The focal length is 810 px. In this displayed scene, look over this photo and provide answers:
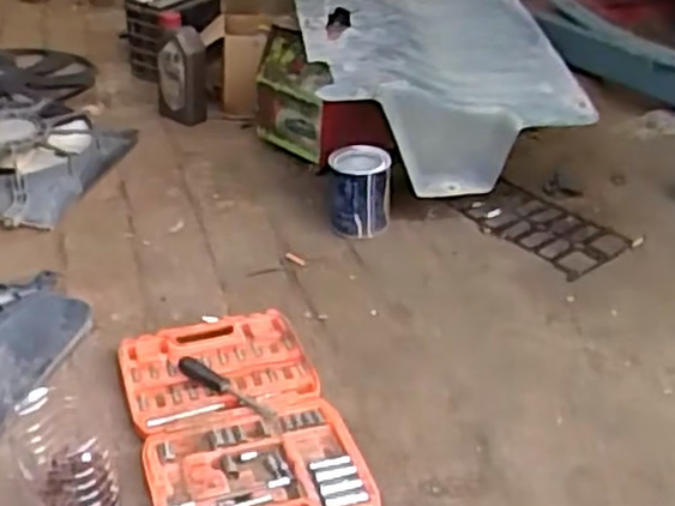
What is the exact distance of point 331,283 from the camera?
1311mm

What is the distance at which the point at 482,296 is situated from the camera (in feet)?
4.251

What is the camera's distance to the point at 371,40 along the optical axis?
1460mm

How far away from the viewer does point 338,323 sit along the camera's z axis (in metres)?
1.232

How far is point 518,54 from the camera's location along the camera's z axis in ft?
4.965

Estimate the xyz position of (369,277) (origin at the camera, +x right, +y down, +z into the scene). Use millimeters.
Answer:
(52, 40, 1322)

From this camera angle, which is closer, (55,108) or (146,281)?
(146,281)

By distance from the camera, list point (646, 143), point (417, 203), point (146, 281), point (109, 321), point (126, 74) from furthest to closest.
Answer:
point (126, 74) → point (646, 143) → point (417, 203) → point (146, 281) → point (109, 321)

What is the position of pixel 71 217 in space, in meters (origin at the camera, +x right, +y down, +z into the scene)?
(-0.477, -0.063, 1.431)

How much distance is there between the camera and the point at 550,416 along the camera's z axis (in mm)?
1097

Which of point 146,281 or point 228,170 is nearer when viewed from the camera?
point 146,281

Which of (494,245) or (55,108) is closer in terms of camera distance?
(494,245)

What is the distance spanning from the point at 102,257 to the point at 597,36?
4.324ft

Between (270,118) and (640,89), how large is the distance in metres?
0.887

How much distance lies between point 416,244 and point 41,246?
2.096 ft

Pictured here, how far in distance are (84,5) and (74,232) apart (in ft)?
4.197

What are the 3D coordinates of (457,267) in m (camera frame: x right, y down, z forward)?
(0.198, 0.024, 1.358)

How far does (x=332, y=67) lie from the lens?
1406 mm

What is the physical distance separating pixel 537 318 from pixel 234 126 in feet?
2.712

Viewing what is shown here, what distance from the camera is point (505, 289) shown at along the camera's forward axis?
131.6cm

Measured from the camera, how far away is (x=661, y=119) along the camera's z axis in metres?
1.874

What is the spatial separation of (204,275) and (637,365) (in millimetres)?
668

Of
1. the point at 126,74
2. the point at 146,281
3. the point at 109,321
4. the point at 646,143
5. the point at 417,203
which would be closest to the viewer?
the point at 109,321
